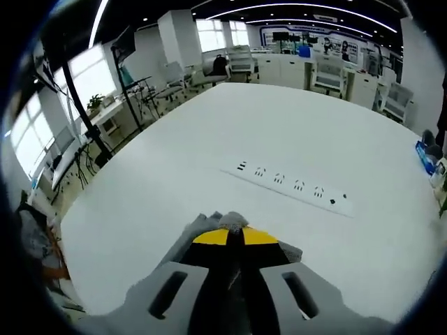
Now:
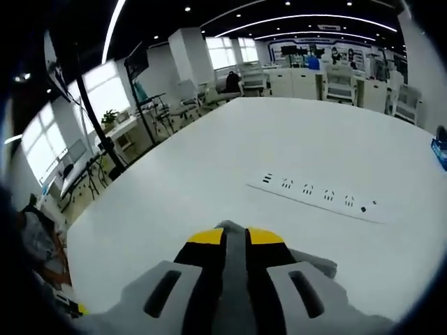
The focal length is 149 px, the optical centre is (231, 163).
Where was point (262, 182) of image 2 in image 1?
[236, 169]
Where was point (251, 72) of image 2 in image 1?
[239, 55]
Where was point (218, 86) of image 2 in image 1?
[205, 69]
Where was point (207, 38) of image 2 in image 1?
[197, 20]
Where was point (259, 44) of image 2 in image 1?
[250, 28]
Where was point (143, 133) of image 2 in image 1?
[128, 117]
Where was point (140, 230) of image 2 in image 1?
[129, 215]
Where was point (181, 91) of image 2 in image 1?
[167, 73]
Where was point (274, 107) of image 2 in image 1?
[257, 94]
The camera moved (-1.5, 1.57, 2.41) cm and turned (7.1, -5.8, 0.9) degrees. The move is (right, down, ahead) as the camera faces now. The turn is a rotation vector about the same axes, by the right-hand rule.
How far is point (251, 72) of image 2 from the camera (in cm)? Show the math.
Same point in image 1: (239, 55)
Lens distortion: too large to triangulate
Depth ≈ 222.9 cm
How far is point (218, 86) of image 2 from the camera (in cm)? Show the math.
Same point in image 1: (205, 69)
Lens distortion: too large to triangulate
Depth ≈ 253.6 cm
